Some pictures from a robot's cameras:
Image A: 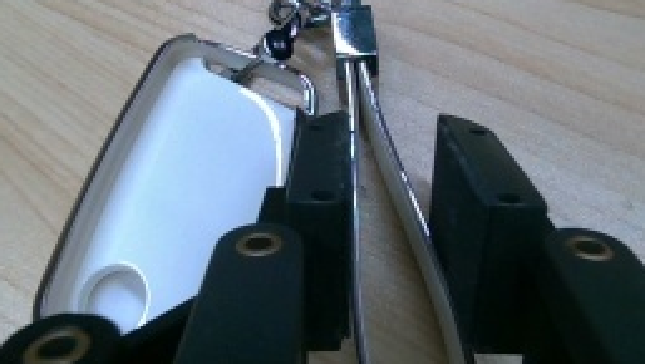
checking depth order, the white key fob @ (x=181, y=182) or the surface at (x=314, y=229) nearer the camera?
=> the surface at (x=314, y=229)
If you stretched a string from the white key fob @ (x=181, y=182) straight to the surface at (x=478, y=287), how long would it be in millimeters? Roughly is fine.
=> 68 mm
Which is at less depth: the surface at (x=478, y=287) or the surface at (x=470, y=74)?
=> the surface at (x=478, y=287)
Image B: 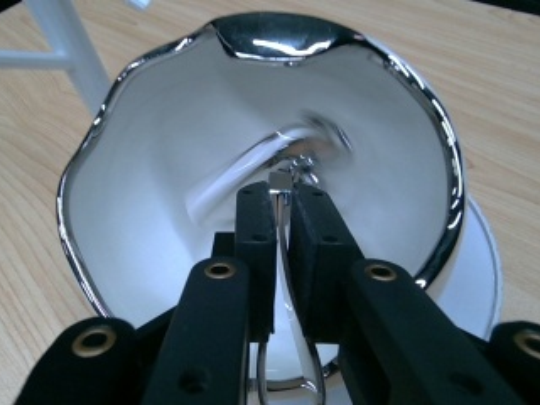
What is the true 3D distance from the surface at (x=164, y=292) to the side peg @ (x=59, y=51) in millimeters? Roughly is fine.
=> 131 mm
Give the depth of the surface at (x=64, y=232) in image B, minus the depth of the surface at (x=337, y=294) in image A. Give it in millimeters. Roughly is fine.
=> 40 mm
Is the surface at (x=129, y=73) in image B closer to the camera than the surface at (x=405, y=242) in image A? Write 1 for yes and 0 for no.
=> 0
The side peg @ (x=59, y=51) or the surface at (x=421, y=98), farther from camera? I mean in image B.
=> the side peg @ (x=59, y=51)
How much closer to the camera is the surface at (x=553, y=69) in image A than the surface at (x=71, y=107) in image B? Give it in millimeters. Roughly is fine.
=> 168 mm
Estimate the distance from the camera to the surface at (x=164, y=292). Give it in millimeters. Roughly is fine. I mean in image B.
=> 140 mm
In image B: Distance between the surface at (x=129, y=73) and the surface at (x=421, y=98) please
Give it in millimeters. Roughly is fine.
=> 102 mm
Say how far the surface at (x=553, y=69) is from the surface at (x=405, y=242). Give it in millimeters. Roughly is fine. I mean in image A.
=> 54 mm
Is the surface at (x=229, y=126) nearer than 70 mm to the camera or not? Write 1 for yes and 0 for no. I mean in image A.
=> 0
